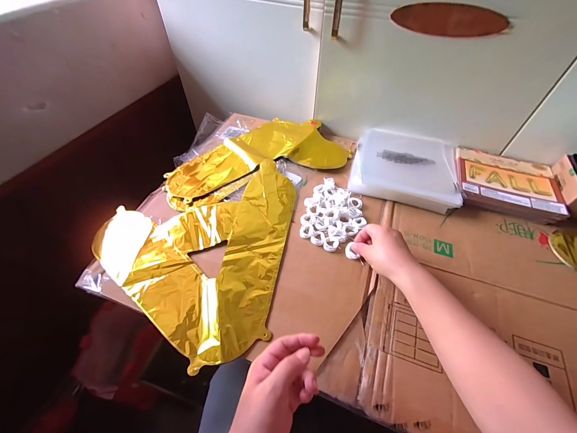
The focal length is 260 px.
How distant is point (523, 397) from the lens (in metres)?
0.25

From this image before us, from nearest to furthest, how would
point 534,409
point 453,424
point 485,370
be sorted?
point 534,409
point 485,370
point 453,424

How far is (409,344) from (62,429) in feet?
4.18

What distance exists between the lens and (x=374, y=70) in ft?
2.02

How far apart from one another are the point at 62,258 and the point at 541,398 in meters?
1.14

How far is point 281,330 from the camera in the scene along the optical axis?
0.40 metres

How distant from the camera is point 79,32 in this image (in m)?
0.72

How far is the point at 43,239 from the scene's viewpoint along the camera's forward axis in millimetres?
784

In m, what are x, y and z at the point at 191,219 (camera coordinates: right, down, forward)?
(-0.190, 0.006, 0.518)

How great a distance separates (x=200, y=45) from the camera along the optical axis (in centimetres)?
75.6

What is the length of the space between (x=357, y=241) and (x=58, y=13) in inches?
36.12

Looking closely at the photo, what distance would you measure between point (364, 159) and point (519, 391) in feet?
1.55

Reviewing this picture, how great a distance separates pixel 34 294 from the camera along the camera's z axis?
0.77 m

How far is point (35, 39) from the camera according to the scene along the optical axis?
2.068 ft

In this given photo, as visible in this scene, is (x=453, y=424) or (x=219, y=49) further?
(x=219, y=49)

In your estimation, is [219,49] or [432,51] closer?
[432,51]

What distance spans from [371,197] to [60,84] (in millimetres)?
873

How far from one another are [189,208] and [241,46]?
0.48 metres

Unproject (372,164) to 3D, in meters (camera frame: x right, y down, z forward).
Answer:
(0.191, -0.118, 0.602)

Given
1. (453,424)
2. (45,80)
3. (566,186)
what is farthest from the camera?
(45,80)

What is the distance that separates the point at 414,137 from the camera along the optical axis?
67.0cm

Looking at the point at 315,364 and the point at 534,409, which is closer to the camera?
the point at 534,409

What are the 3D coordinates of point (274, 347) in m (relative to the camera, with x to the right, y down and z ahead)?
(-0.017, 0.153, 0.307)
